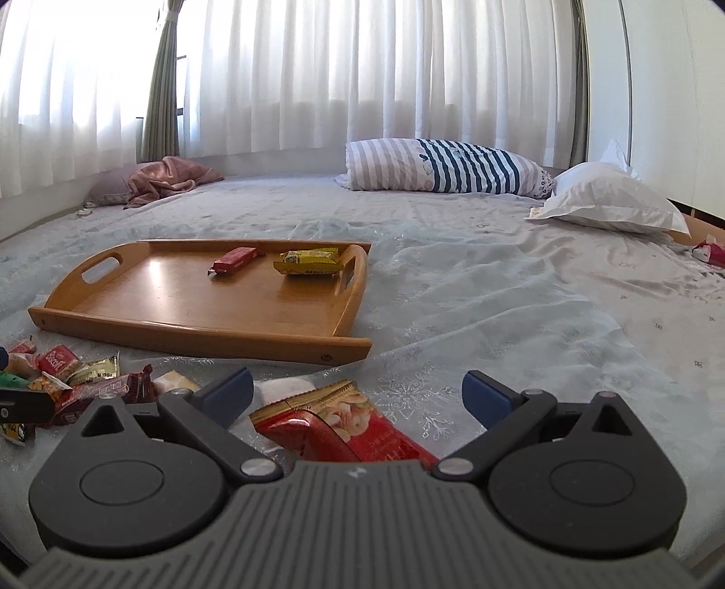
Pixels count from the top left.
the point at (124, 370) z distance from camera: 19.9 centimetres.
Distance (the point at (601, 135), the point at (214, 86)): 197.1 centimetres.
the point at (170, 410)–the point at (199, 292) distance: 28.2 centimetres.
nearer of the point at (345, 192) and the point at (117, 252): The point at (117, 252).
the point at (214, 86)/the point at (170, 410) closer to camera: The point at (170, 410).
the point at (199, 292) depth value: 32.9 centimetres.
